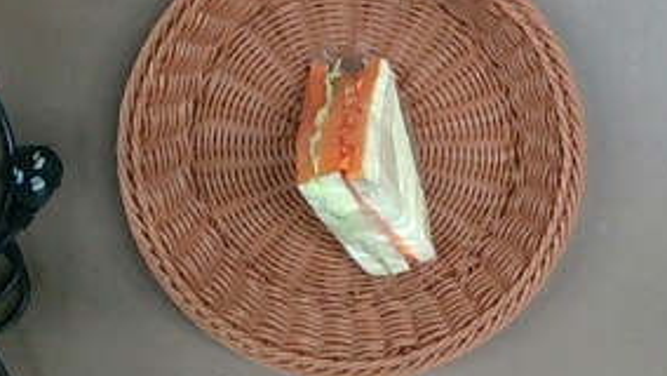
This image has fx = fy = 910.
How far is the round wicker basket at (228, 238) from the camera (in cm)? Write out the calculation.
Physical size ≈ 29.1 cm
Edge pixels: (118, 151), (583, 151)
Size in pixels = 583 - 118 = 465 px
Depth = focal length * physical size / size in pixels = 910 * 29.1 / 465 = 56.9 cm
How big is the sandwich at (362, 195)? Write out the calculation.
Physical size ≈ 14.3 cm
Edge pixels: (329, 61), (382, 273)
Size in pixels = sqrt((382 - 329)^2 + (273 - 61)^2) = 219 px
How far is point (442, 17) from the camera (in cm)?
59.6
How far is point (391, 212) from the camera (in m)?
0.534
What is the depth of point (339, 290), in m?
0.621
